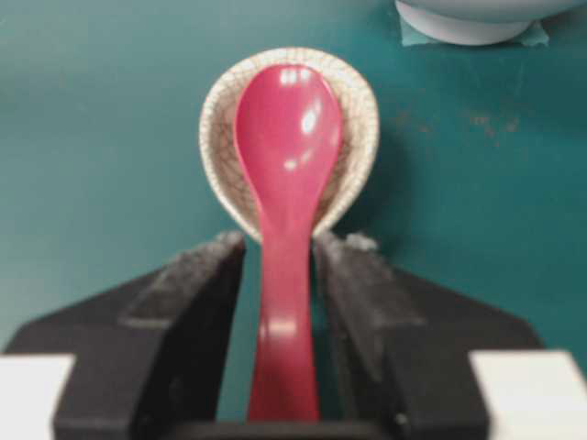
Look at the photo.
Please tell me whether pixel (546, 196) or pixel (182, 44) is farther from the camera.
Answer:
pixel (182, 44)
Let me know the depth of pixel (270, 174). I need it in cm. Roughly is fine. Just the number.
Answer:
20
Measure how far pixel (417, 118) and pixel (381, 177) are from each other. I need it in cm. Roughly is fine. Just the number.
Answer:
4
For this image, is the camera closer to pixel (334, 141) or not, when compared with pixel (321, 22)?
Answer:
Yes
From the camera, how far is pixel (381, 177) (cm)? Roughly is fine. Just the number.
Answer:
23
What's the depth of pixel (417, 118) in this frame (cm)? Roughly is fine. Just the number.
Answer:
25
